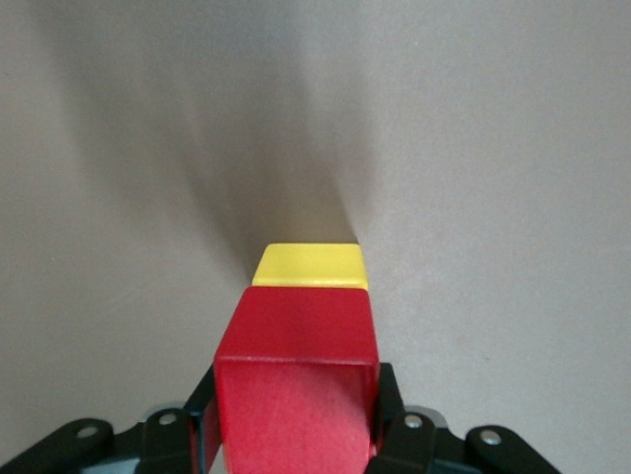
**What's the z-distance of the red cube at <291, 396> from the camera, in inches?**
4.8 in

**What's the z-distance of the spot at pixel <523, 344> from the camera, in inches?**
9.4 in

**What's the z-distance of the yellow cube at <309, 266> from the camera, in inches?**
7.4 in

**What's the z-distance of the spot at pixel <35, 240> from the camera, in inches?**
9.2 in

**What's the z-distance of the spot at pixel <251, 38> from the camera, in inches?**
7.8 in

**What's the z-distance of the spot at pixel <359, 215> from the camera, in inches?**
8.7 in

